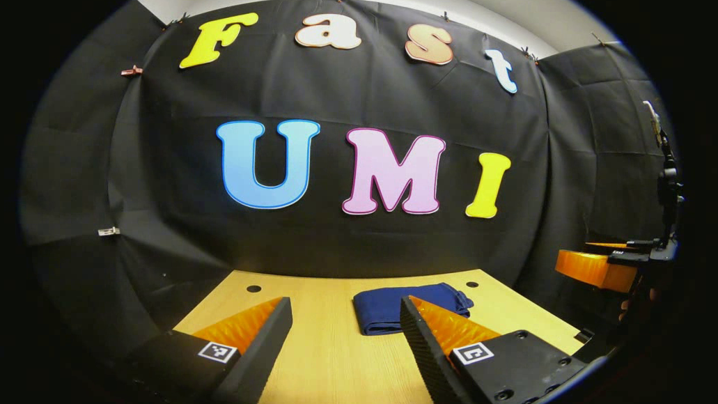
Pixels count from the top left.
Does the camera see pixel <463, 351> from a shorter distance than pixel <432, 44>? (Y/N)

Y.

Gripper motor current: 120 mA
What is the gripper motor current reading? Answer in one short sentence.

The gripper motor current is 120 mA.

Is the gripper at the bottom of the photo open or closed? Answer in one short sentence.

The gripper is open.

Range to the spot at pixel <381, 308>? Answer in a sentence.

It's 613 mm away.

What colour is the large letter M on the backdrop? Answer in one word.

Pink

How far away does pixel <347, 308> sit from the point where this was shot? Tell me briefly.

Maybe 645 mm.

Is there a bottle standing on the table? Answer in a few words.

No, there isn't.

How far is pixel <213, 171> located from pixel <447, 183>? Answer in a sentence.

It's about 819 mm.

